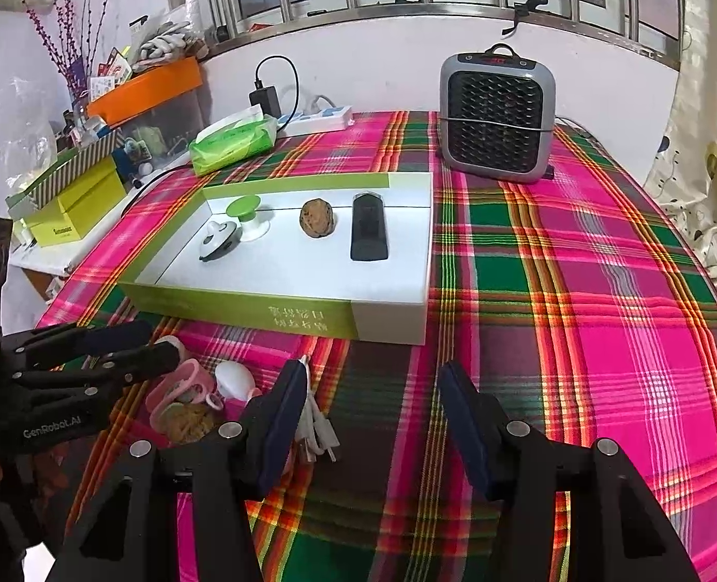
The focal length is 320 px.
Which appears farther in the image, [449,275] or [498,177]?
[498,177]

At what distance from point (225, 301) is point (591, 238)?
0.290 m

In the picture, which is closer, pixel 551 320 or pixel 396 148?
pixel 551 320

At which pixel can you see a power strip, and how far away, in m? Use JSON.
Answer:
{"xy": [316, 117], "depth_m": 0.474}

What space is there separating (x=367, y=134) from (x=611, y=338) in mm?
420

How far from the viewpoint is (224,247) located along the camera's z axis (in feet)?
0.889

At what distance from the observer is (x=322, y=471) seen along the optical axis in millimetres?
134

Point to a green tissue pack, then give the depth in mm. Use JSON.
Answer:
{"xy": [233, 143], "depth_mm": 423}

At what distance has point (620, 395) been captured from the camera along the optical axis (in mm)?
127

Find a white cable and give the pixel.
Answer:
(316, 425)

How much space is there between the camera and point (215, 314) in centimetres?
20.0

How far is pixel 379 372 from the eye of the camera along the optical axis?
16.9cm

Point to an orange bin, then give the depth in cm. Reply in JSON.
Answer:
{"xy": [150, 83], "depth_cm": 41.5}

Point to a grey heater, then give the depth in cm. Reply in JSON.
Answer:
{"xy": [497, 117], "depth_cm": 24.9}

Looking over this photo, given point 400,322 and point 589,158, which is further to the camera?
point 589,158

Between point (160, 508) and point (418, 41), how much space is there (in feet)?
2.131

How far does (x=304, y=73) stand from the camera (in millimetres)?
528

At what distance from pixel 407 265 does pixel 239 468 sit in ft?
0.587

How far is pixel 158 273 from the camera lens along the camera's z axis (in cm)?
25.3

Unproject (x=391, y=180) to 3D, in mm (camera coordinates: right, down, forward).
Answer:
(27, -93, 255)

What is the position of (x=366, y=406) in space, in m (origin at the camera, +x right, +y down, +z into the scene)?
(0.004, 0.059, 0.156)

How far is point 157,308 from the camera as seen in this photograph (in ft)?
0.716
